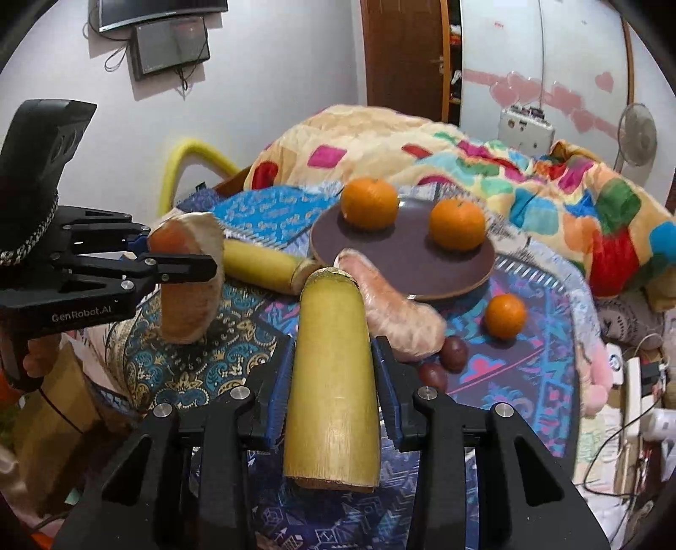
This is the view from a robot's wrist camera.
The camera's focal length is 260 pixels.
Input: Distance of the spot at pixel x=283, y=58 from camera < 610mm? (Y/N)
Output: N
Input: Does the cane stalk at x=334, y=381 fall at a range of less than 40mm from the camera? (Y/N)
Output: N
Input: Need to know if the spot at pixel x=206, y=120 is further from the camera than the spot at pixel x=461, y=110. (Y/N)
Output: N
